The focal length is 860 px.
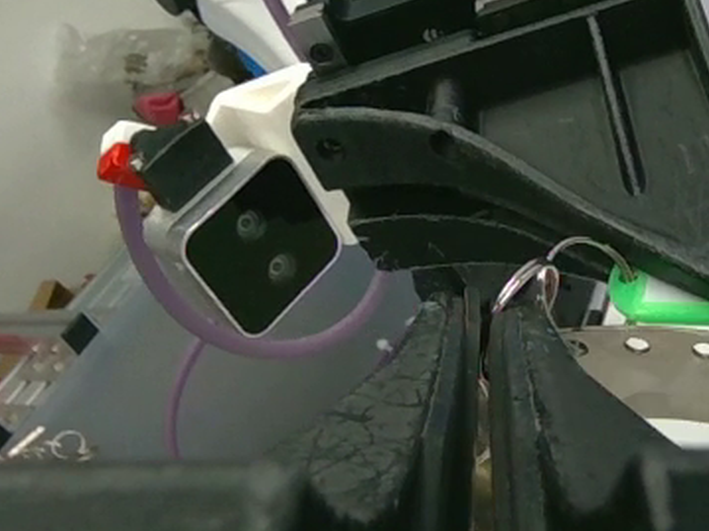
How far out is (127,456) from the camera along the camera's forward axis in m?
0.705

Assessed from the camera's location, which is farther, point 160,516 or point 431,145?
point 431,145

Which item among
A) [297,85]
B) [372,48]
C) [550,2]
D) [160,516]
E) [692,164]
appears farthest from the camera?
[297,85]

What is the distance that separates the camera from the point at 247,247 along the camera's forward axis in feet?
0.829

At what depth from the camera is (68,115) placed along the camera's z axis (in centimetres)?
270.3

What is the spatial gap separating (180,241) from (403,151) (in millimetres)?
74

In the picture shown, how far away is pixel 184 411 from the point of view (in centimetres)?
71.8

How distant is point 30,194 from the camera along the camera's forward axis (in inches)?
102.22

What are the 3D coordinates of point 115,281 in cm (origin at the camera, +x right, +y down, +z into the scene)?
(-24.3, 1.4, 95.2)

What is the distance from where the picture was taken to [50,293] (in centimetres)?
262.2

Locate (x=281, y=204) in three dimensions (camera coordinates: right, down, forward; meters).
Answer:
(-0.020, -0.018, 0.256)

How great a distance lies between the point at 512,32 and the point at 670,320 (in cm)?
7.9

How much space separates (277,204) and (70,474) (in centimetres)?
22.1

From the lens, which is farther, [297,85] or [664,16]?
[297,85]

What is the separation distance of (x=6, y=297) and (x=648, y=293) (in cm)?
256.1

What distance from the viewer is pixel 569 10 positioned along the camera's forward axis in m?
0.190

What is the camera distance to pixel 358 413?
3.60 inches

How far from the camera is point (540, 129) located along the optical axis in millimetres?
191

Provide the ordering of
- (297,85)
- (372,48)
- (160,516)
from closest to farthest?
(160,516), (372,48), (297,85)

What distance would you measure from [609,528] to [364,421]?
49 millimetres

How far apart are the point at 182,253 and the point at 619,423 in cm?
17.4

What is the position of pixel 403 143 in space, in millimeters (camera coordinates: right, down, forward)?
(12, -28, 198)
